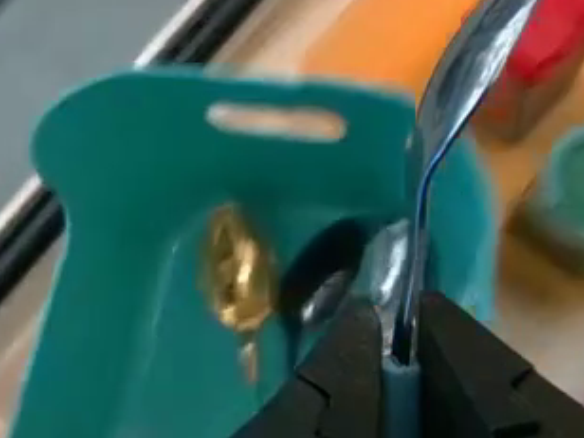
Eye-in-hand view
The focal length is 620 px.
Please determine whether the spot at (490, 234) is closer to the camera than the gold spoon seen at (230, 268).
Yes
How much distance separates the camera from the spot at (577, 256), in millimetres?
234mm
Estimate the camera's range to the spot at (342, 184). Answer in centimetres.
31.1cm
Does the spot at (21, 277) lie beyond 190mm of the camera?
Yes
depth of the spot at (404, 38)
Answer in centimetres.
35.7cm
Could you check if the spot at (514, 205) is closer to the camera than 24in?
Yes
